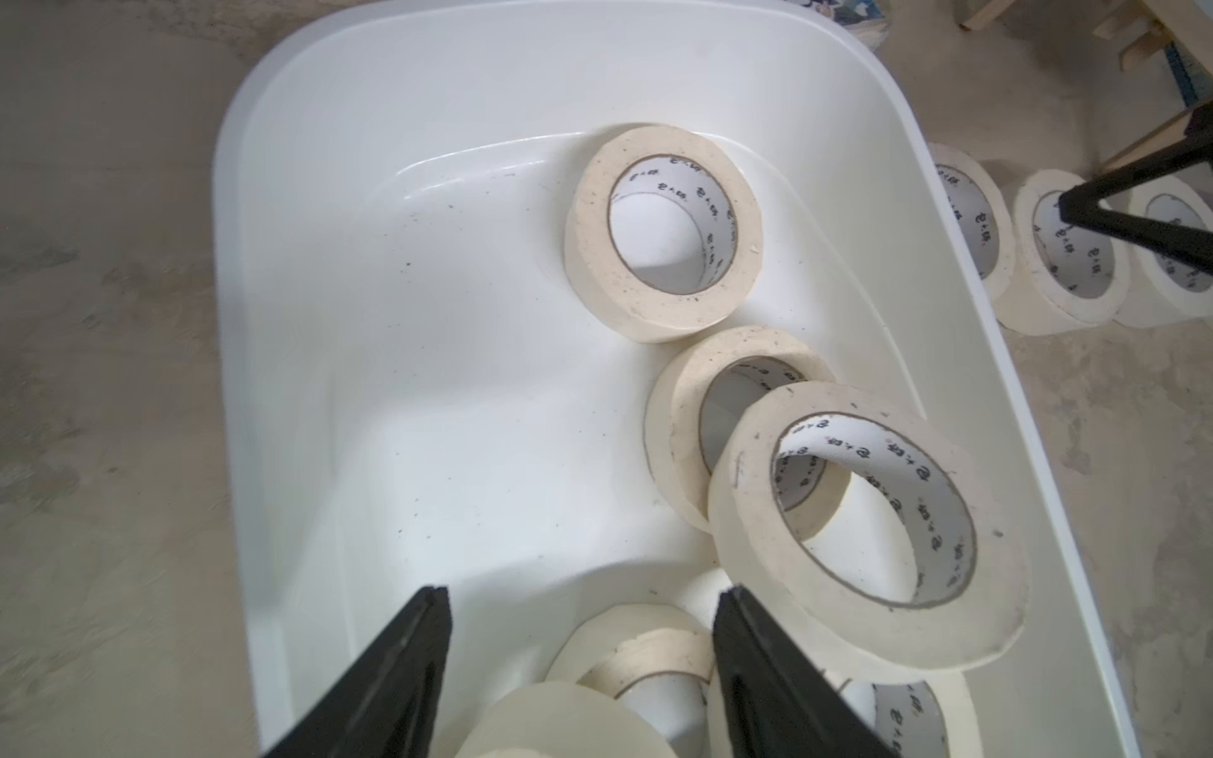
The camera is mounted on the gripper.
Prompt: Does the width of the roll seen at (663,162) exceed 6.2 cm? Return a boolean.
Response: True

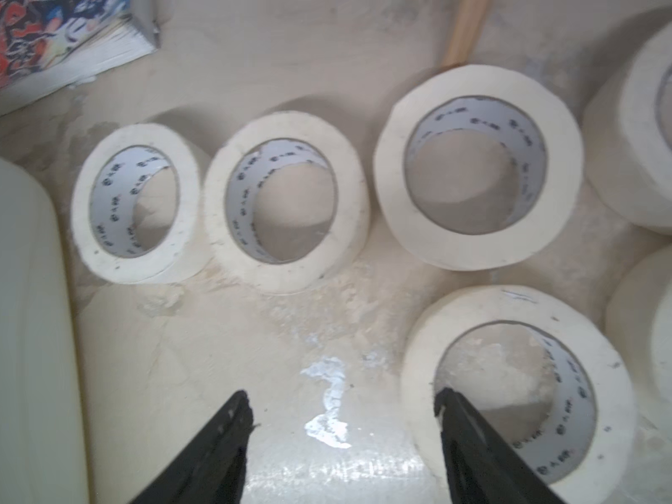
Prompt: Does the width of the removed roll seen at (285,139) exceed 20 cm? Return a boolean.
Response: False

